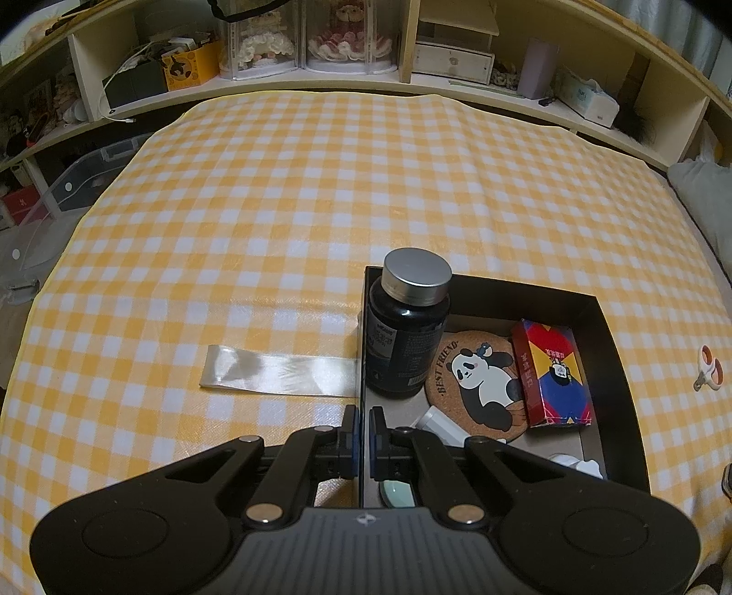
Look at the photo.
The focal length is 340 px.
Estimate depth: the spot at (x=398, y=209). 35.2 centimetres, roughly.
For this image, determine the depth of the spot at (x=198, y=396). It's 23.3 centimetres away.
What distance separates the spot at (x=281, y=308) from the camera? The spot at (x=281, y=308) sits about 27.9 centimetres away.
